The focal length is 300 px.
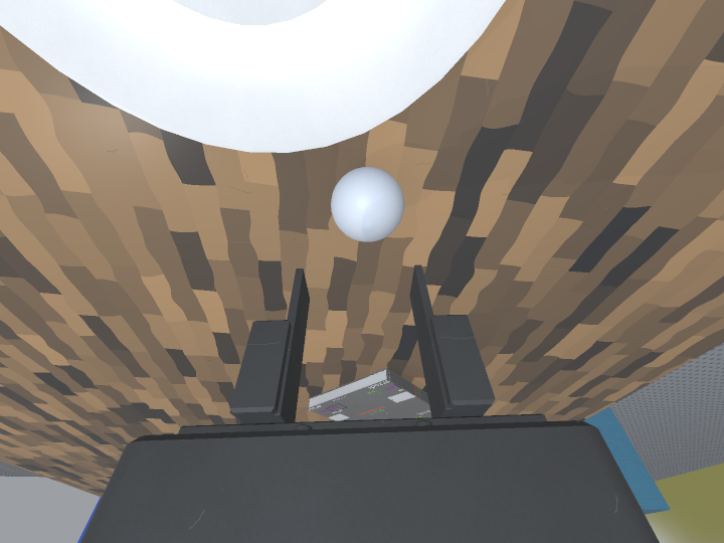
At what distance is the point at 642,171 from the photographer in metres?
0.18

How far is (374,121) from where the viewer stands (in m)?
0.14

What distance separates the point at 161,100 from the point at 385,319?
8.96 inches

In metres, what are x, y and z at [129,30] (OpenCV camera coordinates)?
(-0.099, -0.102, 0.125)

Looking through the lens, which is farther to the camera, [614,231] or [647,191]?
[614,231]

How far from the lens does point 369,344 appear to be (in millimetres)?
318

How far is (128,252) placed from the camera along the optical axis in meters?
0.23

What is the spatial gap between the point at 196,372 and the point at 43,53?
325 mm

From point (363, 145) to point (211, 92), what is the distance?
0.08 metres

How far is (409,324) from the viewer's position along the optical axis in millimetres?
293

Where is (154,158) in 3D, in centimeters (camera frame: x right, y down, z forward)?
(-12.2, -6.7, 17.4)

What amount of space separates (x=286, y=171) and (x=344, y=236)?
0.06 metres

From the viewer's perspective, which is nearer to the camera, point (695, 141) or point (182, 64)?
point (182, 64)

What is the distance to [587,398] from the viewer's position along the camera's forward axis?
0.42m

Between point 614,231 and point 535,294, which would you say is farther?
point 535,294

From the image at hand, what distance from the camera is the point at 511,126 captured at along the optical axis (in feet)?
0.54

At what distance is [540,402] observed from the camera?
434 millimetres
